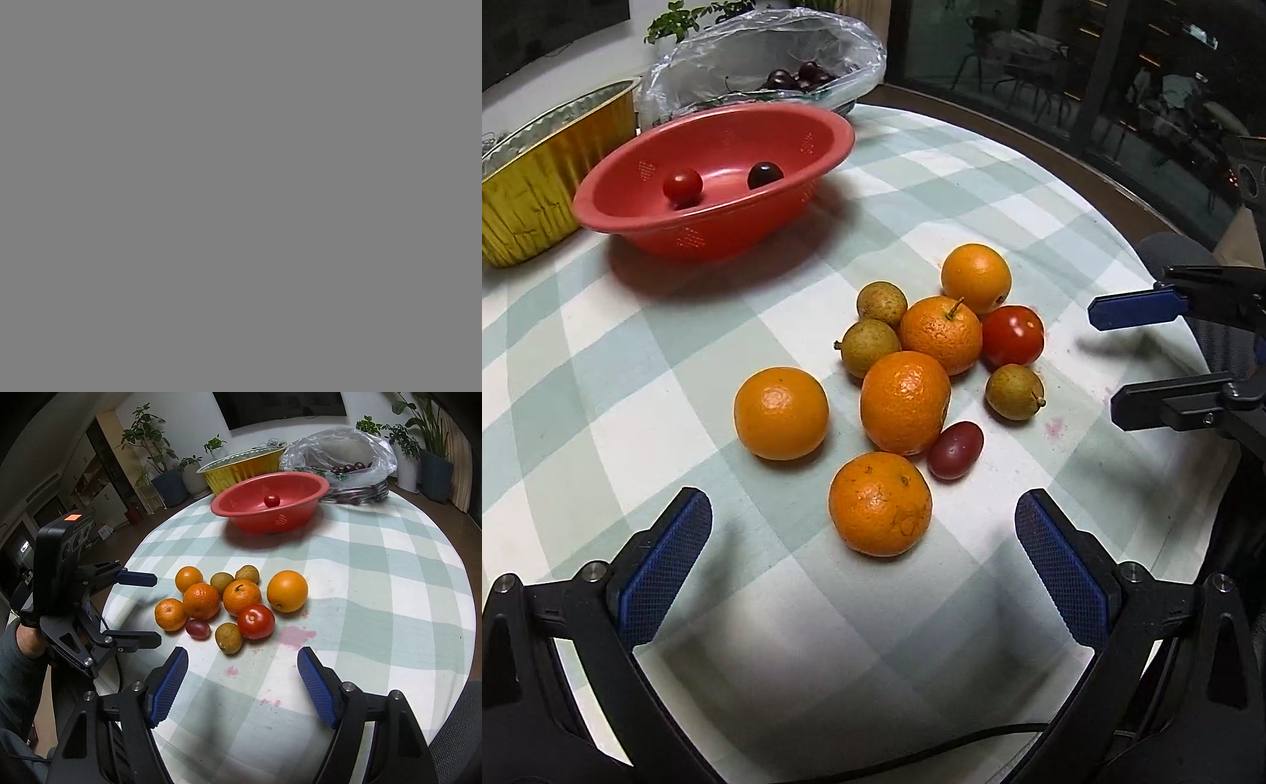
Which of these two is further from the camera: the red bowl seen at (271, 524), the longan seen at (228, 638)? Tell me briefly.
The red bowl is further.
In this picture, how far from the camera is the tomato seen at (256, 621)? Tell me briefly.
Looks like 14.5 centimeters.
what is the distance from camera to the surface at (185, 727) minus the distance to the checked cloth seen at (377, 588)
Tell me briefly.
Roughly -2.5 centimeters.
